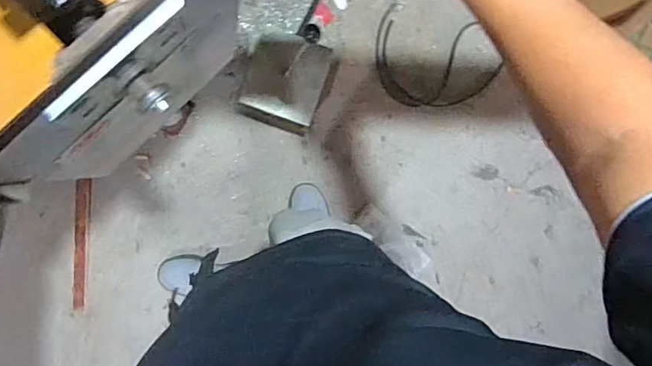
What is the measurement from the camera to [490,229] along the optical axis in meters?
1.61

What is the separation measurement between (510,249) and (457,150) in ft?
1.10

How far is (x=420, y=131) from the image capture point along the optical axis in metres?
1.57

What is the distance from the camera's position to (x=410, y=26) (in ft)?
5.07

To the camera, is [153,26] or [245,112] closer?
[153,26]

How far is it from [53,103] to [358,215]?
1.06 m

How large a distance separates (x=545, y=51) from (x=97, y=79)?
46.6 centimetres

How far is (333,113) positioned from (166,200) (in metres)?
0.53

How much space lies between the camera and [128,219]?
1407 mm

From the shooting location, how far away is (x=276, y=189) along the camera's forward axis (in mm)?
1489

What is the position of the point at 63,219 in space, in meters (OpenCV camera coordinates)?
(-0.715, 0.100, 1.379)

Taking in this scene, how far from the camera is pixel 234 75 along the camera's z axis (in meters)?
1.47

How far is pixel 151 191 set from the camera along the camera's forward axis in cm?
141.1

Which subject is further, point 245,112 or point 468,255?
point 468,255

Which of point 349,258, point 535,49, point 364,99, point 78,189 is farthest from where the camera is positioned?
point 364,99

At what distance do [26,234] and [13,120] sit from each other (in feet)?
3.19

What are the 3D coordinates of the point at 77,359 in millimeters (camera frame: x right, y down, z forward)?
(-687, 489, 1404)

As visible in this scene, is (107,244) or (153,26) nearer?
(153,26)

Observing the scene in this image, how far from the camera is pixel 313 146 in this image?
4.933ft

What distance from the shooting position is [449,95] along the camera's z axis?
158.1 cm

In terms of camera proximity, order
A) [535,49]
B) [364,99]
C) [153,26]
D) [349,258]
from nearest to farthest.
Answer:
1. [535,49]
2. [349,258]
3. [153,26]
4. [364,99]

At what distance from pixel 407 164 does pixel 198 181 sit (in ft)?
2.01

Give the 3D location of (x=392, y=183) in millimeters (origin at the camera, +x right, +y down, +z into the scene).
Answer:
(195, 1, 1565)
